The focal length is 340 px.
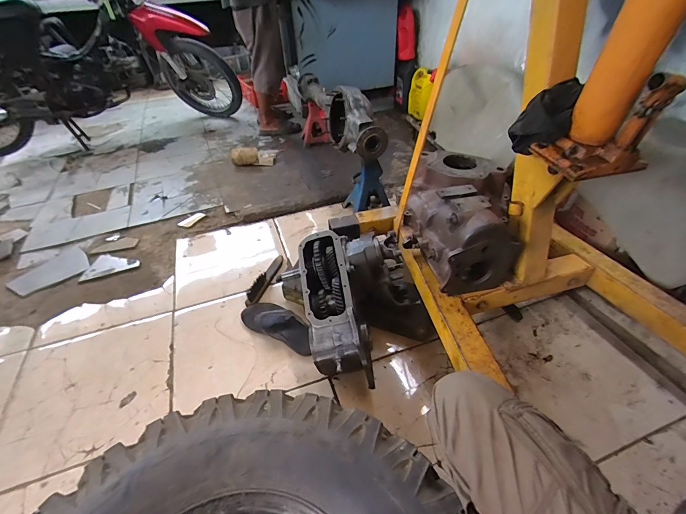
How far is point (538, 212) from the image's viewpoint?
80.0 cm

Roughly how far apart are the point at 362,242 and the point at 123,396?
734 mm

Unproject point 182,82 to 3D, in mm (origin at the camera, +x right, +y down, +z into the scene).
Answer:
(-941, -1022, 1970)

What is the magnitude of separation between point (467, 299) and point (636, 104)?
49.8cm

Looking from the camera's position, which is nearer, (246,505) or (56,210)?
(246,505)

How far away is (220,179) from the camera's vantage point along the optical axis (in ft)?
5.347

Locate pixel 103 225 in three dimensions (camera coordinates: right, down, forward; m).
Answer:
(-1.002, -0.134, 1.408)

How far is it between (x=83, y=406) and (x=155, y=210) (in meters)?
0.874

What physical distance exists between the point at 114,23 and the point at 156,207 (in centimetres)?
97.2

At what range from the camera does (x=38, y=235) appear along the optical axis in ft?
4.431

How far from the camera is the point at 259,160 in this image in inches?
69.03

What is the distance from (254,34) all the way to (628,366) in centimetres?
189.3

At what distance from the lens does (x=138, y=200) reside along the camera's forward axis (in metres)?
1.536

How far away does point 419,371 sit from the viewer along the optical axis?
0.880 metres

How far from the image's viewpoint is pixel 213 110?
7.049 ft

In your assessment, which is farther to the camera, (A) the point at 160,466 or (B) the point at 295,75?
(B) the point at 295,75

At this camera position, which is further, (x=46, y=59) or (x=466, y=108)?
(x=46, y=59)

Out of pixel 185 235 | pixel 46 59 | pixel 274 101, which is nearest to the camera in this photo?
pixel 185 235

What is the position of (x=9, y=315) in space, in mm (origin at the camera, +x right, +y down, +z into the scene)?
(-1047, 182, 1056)

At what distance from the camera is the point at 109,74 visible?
5.487 feet

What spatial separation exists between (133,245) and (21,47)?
44.48 inches

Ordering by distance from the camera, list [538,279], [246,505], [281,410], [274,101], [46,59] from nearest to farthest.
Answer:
[246,505] < [281,410] < [538,279] < [46,59] < [274,101]

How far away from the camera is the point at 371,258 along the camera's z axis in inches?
35.71
